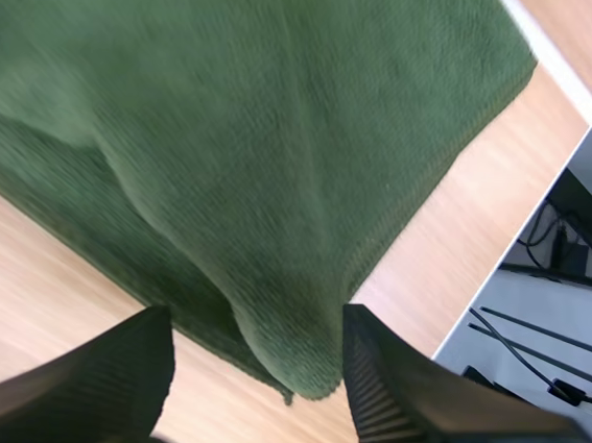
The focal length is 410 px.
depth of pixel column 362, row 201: 18.9 cm
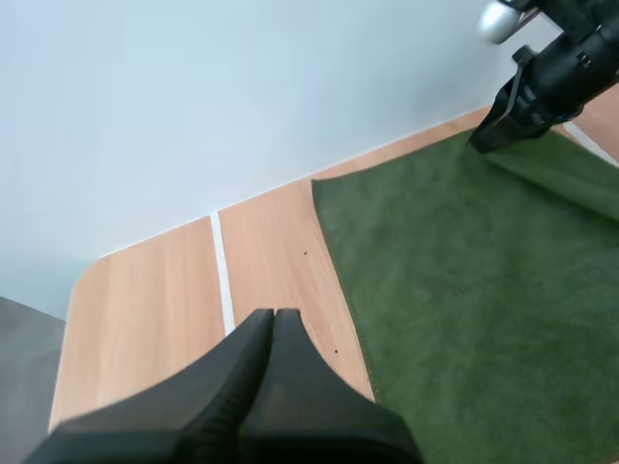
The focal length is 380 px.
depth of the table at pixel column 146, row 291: 43.8 cm
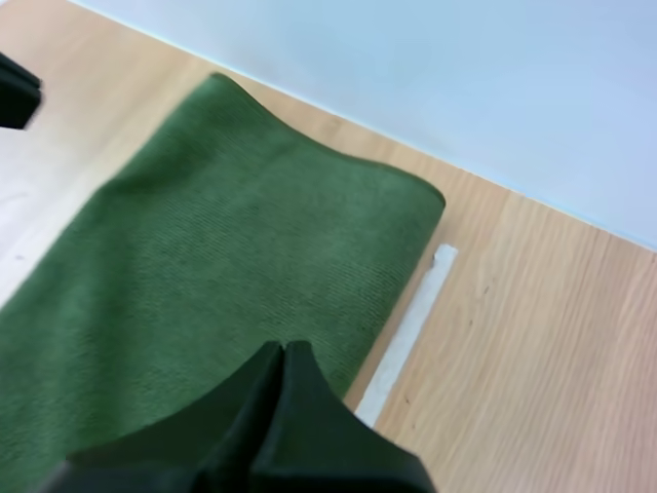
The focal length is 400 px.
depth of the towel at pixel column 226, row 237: 24.0 cm
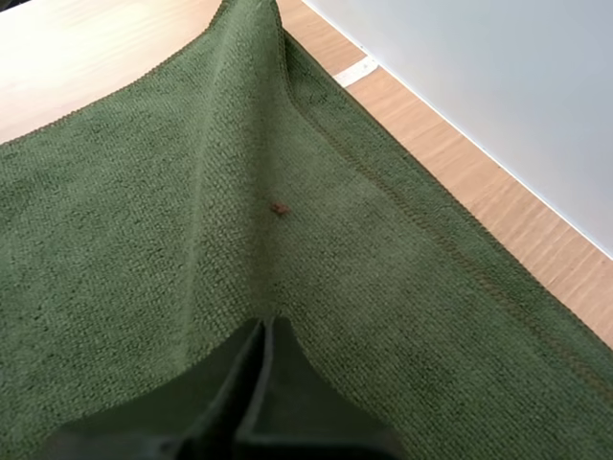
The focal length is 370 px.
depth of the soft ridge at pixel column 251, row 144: 17.4 cm
